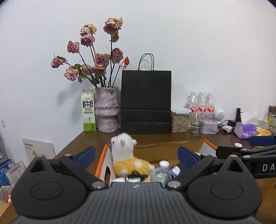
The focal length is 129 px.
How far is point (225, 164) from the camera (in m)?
0.07
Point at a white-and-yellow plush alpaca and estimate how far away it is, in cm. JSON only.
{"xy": [127, 158], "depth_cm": 31.2}
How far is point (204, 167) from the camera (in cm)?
7.4
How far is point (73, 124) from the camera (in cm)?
79.5
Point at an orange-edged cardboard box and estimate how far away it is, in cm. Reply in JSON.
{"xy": [206, 144], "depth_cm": 38.0}
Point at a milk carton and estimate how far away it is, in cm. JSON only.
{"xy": [88, 112], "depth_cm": 67.3}
